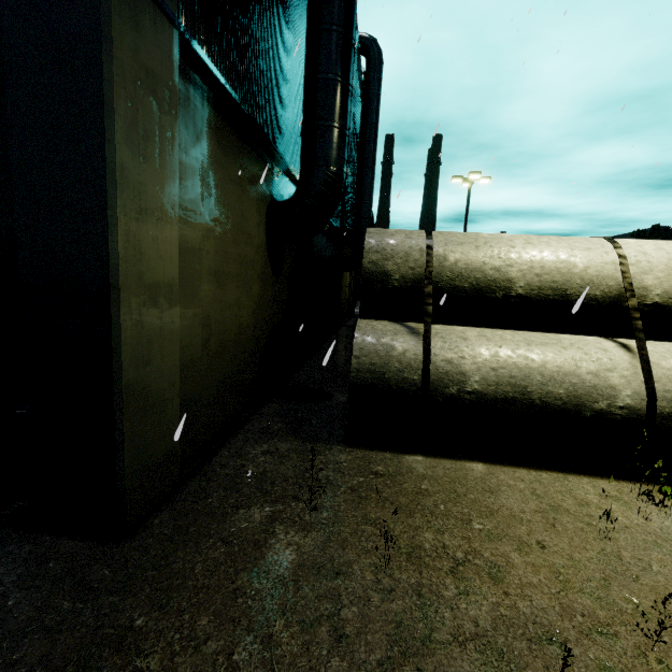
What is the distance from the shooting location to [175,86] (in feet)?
11.7

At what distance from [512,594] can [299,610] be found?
1863 mm

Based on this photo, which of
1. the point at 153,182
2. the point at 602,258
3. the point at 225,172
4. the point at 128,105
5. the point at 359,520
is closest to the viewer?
the point at 128,105

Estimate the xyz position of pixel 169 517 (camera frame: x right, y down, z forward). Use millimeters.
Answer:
(-1792, 1952, 3677)

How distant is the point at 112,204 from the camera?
9.50 ft

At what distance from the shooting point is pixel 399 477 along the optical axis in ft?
15.6

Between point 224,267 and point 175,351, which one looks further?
point 224,267

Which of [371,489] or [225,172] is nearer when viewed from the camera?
[371,489]

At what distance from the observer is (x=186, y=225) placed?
170 inches

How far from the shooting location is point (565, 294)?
18.9 ft

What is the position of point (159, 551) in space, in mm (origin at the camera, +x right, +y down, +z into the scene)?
(-1665, 2029, 3229)

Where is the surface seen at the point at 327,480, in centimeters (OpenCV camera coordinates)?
(-12, 192, 458)

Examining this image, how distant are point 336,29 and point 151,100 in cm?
510

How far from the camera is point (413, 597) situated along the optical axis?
2934 millimetres

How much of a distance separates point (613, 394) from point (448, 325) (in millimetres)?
2584

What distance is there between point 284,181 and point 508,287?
18.1ft

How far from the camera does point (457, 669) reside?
2400mm

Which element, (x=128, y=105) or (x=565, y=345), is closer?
(x=128, y=105)

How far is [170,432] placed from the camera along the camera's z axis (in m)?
3.97

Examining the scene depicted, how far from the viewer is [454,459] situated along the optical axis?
5.37 meters

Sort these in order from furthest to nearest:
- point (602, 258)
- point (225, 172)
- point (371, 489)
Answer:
point (602, 258) > point (225, 172) > point (371, 489)

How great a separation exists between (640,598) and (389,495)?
2412 millimetres

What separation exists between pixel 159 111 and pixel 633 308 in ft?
22.7
